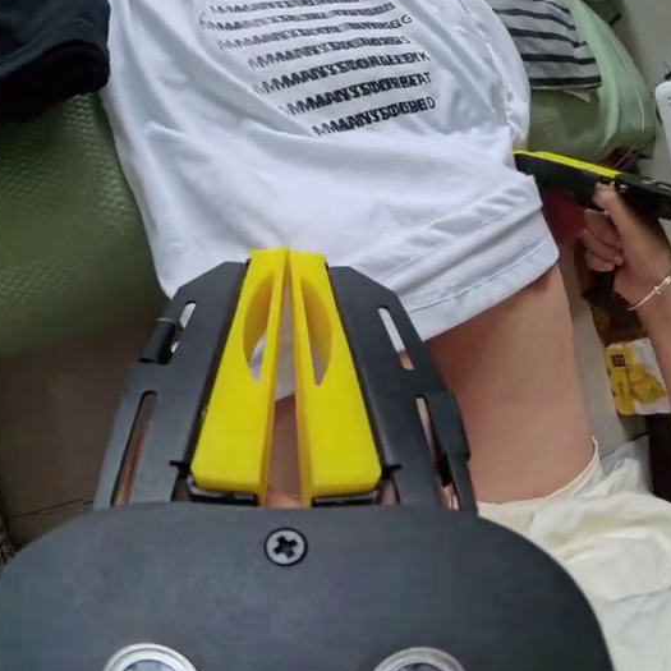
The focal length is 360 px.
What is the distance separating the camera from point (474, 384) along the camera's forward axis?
0.340m

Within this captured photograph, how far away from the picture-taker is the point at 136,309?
0.354 meters

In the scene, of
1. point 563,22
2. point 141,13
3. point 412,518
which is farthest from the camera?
point 563,22

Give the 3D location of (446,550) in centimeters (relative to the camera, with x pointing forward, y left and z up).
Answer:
(5.4, -1.9, -3.6)

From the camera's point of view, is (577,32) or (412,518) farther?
(577,32)

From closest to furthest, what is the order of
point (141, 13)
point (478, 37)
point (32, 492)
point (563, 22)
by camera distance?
point (141, 13) < point (478, 37) < point (563, 22) < point (32, 492)

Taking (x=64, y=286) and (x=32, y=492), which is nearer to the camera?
(x=64, y=286)

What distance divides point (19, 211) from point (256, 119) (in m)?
0.247

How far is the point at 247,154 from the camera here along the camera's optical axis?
287 millimetres

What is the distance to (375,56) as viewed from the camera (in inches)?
13.59

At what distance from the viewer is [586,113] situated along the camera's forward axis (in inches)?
21.90

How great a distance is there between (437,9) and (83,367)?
1014 mm

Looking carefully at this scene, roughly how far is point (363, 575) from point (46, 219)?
359 mm

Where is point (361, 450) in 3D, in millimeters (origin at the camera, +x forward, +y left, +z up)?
(74, -6, -24)

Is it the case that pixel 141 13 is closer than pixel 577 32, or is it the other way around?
pixel 141 13

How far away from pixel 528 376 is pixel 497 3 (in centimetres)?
58.1

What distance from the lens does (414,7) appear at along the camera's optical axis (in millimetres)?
377

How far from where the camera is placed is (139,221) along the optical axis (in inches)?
11.24

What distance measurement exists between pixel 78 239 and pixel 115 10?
9.90 inches

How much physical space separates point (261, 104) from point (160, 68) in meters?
0.112

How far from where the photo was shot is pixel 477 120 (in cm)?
40.7

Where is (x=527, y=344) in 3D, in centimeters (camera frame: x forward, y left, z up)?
(32.0, -18.3, -1.3)

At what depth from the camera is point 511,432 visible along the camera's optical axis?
344 millimetres
